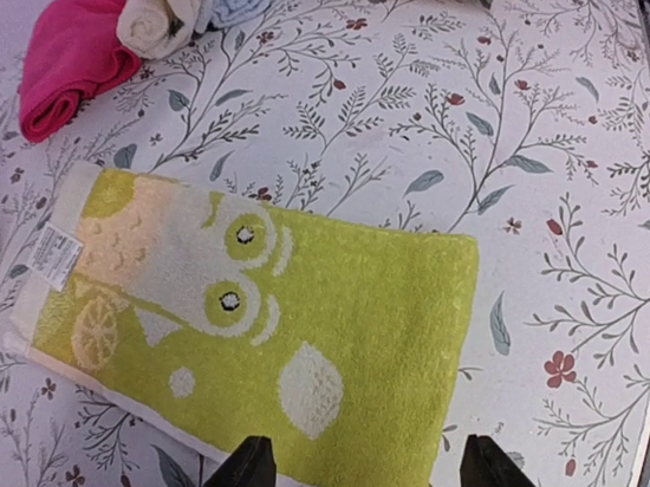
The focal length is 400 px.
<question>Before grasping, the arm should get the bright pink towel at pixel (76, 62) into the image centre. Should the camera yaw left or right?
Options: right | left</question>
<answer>left</answer>
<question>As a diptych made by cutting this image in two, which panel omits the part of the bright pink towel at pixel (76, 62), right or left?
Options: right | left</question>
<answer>right</answer>
